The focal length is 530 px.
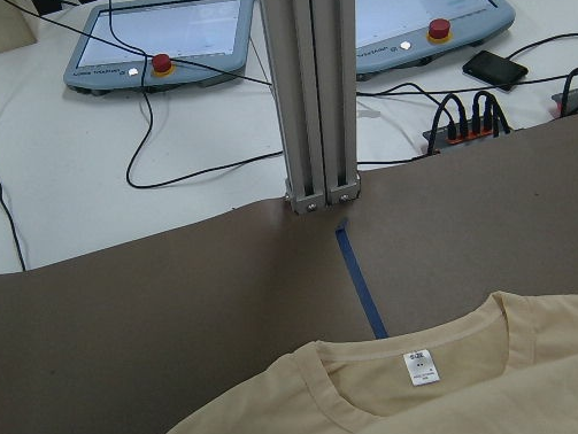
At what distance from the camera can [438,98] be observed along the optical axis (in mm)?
744

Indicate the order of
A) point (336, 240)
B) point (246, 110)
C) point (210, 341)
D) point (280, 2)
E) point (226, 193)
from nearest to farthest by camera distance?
point (280, 2)
point (210, 341)
point (336, 240)
point (226, 193)
point (246, 110)

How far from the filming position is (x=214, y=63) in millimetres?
801

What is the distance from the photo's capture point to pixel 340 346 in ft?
1.43

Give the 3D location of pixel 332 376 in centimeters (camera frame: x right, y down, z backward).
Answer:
(3.4, 12.6, -42.3)

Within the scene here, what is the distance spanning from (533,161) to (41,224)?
59.0 cm

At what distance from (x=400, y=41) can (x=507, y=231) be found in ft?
1.30

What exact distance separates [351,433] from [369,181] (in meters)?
0.24

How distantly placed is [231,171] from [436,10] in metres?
0.40

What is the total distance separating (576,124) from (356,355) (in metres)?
0.33

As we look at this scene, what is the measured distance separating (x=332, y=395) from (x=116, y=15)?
2.562 ft

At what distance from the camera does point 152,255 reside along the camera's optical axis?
510mm

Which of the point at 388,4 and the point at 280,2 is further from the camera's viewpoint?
the point at 388,4

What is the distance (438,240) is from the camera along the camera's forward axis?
48.4cm

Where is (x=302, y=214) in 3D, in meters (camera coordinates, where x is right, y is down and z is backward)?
(0.013, -0.003, -0.515)

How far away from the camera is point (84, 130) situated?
791 mm

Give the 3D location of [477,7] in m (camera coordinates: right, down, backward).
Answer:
(0.278, -0.310, -0.802)

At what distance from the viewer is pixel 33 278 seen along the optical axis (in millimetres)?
508

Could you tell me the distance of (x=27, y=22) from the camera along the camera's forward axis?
0.92 metres

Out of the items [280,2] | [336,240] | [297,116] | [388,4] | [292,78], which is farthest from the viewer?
[388,4]

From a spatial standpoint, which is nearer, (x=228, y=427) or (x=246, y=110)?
(x=228, y=427)

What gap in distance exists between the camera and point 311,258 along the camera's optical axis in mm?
487

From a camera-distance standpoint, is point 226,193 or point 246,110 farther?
point 246,110
